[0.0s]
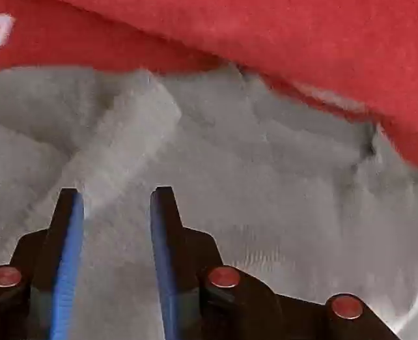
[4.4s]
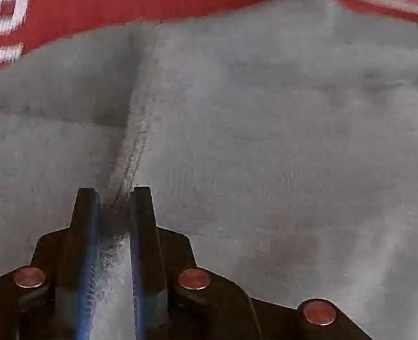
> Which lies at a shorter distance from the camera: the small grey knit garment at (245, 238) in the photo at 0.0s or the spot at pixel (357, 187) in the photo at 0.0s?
The small grey knit garment at (245, 238) in the photo at 0.0s, I think.
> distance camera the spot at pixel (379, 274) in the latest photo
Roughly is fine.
It's 17 centimetres away.
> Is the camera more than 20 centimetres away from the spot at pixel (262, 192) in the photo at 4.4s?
No
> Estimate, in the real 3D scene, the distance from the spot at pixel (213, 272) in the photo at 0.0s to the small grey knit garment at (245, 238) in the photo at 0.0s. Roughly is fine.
Roughly 14 centimetres in a straight line.
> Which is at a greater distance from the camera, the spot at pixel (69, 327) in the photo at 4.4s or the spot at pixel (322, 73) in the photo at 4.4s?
The spot at pixel (322, 73) in the photo at 4.4s sits farther back.
